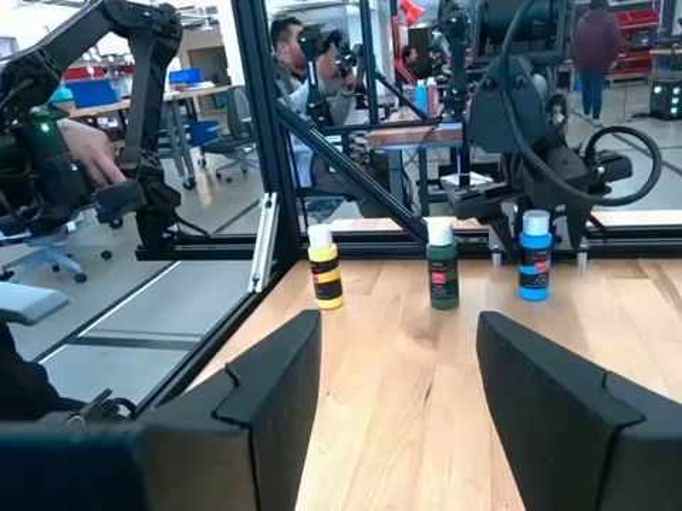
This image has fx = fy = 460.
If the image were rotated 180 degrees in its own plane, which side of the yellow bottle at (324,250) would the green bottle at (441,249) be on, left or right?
left
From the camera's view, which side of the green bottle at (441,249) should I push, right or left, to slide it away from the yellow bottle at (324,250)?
left
